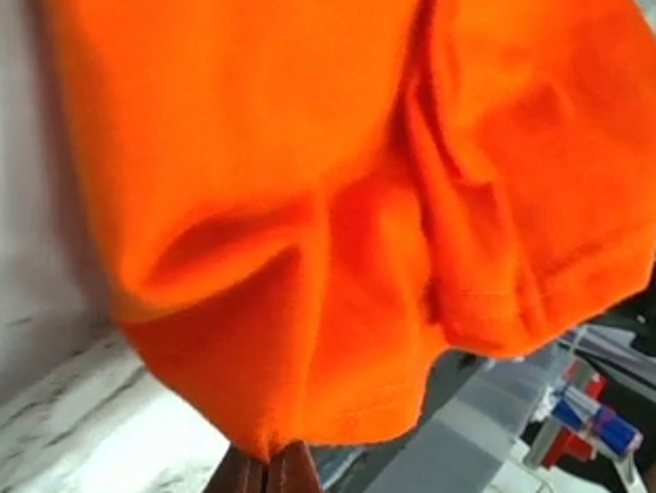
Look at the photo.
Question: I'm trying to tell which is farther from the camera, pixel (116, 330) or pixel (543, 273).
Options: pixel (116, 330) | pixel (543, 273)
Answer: pixel (543, 273)

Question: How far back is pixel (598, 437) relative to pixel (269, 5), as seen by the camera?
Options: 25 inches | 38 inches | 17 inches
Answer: 38 inches

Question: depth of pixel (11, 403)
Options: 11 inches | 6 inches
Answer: 6 inches

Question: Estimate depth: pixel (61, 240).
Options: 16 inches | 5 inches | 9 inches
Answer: 5 inches

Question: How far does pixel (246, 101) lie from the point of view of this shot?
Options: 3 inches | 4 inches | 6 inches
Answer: 6 inches

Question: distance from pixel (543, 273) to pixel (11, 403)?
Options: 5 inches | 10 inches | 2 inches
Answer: 5 inches

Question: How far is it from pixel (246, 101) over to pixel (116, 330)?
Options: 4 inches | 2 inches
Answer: 2 inches

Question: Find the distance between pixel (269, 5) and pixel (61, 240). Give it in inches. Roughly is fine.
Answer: 2 inches

